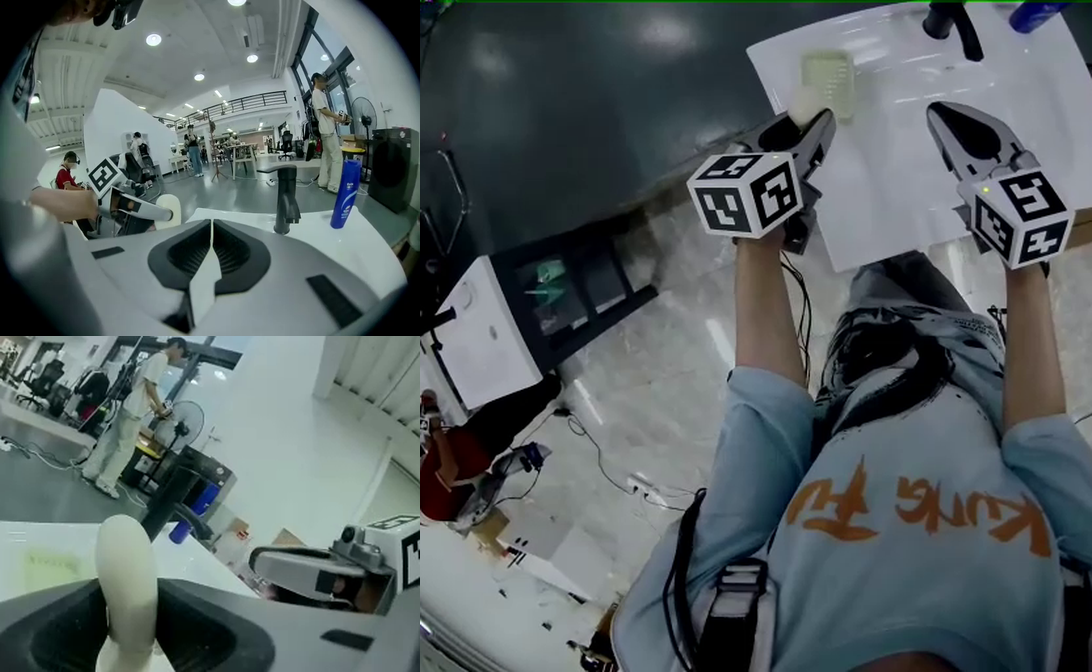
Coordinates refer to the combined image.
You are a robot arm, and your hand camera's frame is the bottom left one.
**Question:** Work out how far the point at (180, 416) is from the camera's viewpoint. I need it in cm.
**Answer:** 291.4 centimetres

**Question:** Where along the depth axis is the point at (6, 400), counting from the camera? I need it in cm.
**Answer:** 189.6 centimetres

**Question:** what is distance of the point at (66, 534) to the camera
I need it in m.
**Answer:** 0.248 metres

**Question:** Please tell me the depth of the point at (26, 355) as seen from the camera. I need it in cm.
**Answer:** 369.0 centimetres

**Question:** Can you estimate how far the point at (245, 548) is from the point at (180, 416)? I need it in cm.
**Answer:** 211.0 centimetres

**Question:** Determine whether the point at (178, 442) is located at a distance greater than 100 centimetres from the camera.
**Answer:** yep

